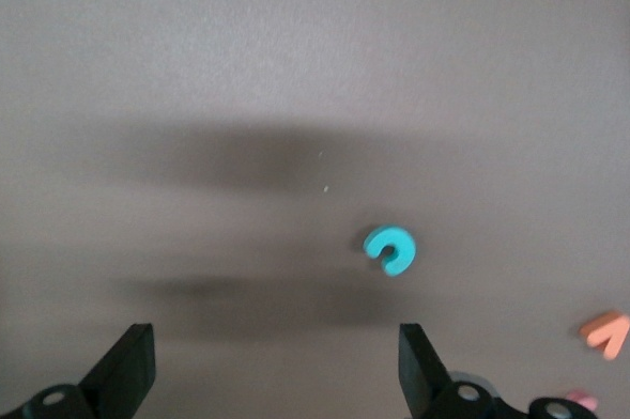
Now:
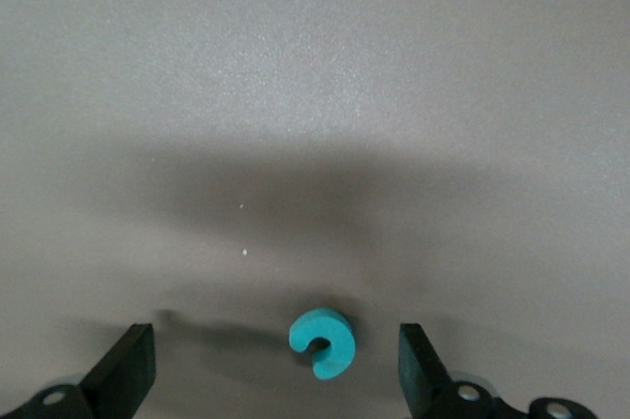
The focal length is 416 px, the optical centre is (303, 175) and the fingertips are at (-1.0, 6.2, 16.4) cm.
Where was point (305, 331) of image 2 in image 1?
[376, 242]
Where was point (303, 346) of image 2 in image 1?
[376, 254]
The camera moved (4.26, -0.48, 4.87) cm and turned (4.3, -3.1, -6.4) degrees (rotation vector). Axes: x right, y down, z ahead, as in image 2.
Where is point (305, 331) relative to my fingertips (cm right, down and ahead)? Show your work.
In image 1: (376, 242)
Lens distortion: small
With the camera's turn undone = (376, 242) rotated by (-4.3, 3.1, 6.4) degrees = (391, 285)
Disparity in x = 391 - 305 = 86 px
Pixels from centre = 391 - 303 = 88 px
Depth = (focal length · move right - pixels from centre · move ahead) / disparity = (416 · 4.26 - 88 · 4.87) / 86 = (1772.16 - 428.56) / 86 = 1343.6 / 86 = 15.6 cm
Right of the camera = (x - centre x) · depth / focal length = (305 - 303) · 15.6 / 416 = 0.1 cm
Down from the camera = (y - centre y) · depth / focal length = (331 - 175) · 15.6 / 416 = 5.8 cm
Offset = (right, down, depth) - fingertips = (0.1, 5.8, 15.6) - (-1.0, 6.2, 16.4) = (1.1, -0.4, -0.8) cm
If I closed now, would that point be between the fingertips? yes
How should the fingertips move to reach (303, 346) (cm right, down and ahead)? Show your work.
In image 1: (376, 254)
Lens distortion: small
With the camera's turn undone = (376, 254) rotated by (-4.3, 3.1, 6.4) degrees = (390, 297)
Disparity in x = 390 - 303 = 87 px
Pixels from centre = 390 - 303 = 87 px
Depth = (focal length · move right - pixels from centre · move ahead) / disparity = (416 · 4.26 - 87 · 4.87) / 87 = (1772.16 - 423.69) / 87 = 1348.47 / 87 = 15.5 cm
Right of the camera = (x - centre x) · depth / focal length = (303 - 303) · 15.5 / 416 = 0.0 cm
Down from the camera = (y - centre y) · depth / focal length = (346 - 175) · 15.5 / 416 = 6.4 cm
Offset = (right, down, depth) - fingertips = (0.0, 6.4, 15.5) - (-1.0, 6.2, 16.4) = (1.0, 0.2, -0.9) cm
If I closed now, would that point be between the fingertips? yes
